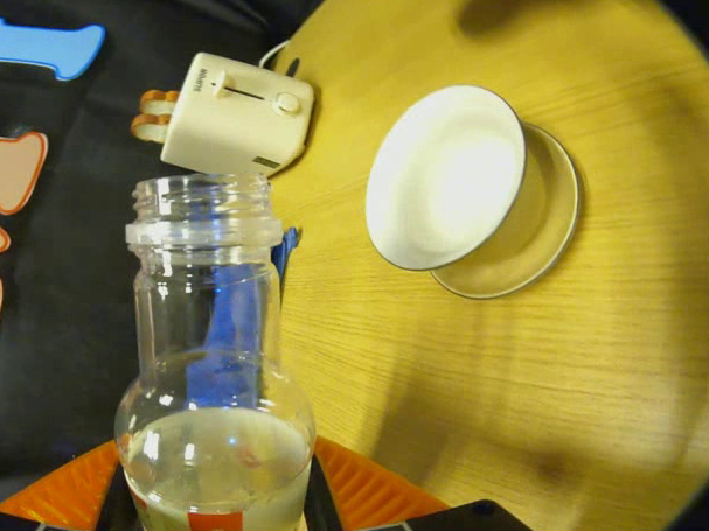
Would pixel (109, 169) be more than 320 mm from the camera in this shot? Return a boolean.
true

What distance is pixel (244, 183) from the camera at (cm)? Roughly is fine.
8 cm

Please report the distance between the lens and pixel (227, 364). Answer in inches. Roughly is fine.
3 in

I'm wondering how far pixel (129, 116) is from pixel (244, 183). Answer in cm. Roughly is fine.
52 cm

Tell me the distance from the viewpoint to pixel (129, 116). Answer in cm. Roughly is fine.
44 cm

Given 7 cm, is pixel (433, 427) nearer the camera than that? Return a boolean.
false

